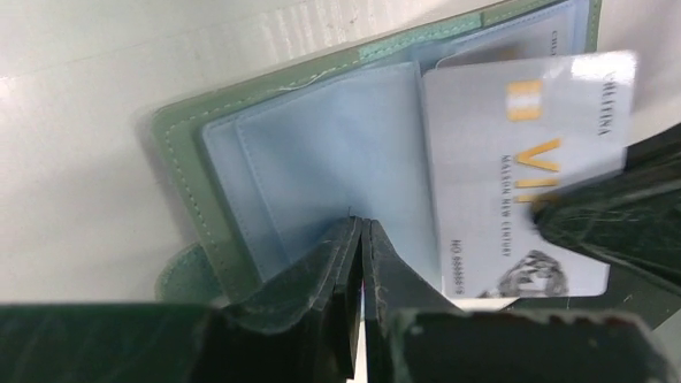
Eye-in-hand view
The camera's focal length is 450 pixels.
[request] What direction, left or right, puts the gripper in line with the grey-green bifold card holder located at [297, 147]?
[reply] left
[request] With a tolerance of 1.6 inches, is the gripper pointed at the pale credit card located at [520, 130]?
[reply] no
